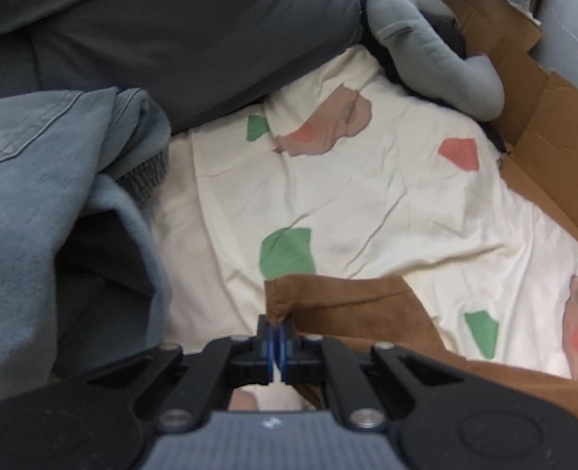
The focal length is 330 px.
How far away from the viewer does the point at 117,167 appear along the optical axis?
0.249m

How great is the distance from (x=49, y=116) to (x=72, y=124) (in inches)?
0.84

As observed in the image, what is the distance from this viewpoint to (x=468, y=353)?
249 mm

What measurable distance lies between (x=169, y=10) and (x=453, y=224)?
1.313 feet

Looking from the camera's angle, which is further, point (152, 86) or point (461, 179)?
point (461, 179)

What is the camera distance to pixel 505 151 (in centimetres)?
49.7

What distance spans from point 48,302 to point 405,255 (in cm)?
29.4

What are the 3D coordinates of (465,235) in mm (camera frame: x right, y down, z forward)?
(202, -1, 333)

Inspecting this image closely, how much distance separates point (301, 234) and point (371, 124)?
19.9cm

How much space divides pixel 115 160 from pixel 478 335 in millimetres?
368

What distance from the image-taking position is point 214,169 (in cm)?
34.0

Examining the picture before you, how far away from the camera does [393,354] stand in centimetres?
8.6

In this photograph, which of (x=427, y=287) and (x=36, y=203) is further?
(x=427, y=287)

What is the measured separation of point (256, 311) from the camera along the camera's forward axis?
244 mm

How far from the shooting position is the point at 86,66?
261 mm

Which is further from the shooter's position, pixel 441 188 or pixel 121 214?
pixel 441 188

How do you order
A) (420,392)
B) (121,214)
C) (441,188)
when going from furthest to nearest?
(441,188) → (121,214) → (420,392)

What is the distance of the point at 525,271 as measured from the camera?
0.316m

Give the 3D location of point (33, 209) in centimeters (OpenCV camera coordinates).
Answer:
(-12.9, -1.4, 12.7)

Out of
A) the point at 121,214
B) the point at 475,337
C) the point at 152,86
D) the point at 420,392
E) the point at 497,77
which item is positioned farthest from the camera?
the point at 497,77

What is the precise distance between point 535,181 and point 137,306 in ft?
2.329

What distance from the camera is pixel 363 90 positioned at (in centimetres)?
41.8

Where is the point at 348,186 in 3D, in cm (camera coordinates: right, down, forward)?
(6.5, -5.4, 35.0)
